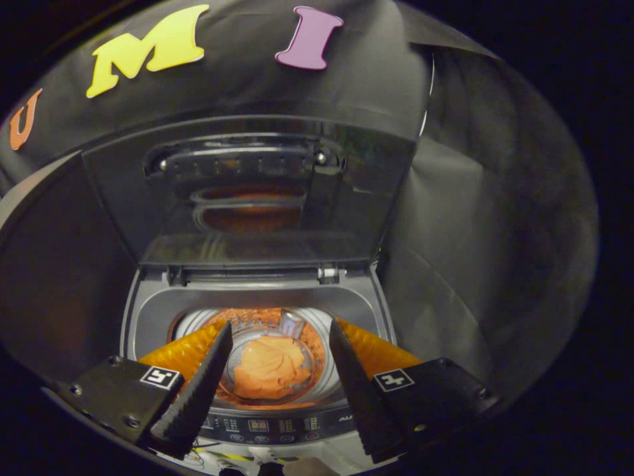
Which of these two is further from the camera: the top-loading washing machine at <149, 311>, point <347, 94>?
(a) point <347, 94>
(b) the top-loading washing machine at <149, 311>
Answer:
(a) point <347, 94>
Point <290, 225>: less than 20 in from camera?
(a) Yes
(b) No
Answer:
(a) Yes
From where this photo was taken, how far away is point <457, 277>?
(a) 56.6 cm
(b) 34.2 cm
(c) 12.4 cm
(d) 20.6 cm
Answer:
(a) 56.6 cm
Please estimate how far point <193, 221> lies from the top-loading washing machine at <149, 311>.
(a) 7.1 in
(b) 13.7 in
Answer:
(a) 7.1 in
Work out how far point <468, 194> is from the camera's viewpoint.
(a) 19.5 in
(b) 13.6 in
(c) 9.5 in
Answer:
(a) 19.5 in
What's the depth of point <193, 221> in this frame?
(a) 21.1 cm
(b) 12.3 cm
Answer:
(a) 21.1 cm
